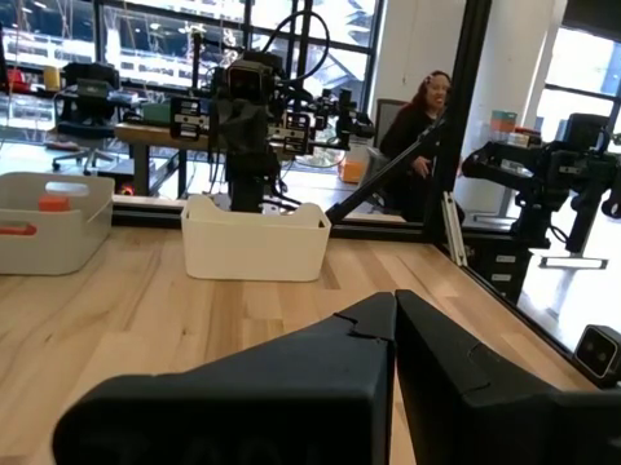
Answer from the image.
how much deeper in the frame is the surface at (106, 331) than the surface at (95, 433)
around 0.41 m

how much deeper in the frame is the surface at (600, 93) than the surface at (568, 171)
around 3.53 m

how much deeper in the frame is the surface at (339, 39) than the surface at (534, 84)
around 0.65 m

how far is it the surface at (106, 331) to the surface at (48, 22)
around 4.46 m

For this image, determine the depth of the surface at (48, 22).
around 3.89 m

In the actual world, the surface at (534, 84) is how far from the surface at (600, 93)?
around 1.24 m

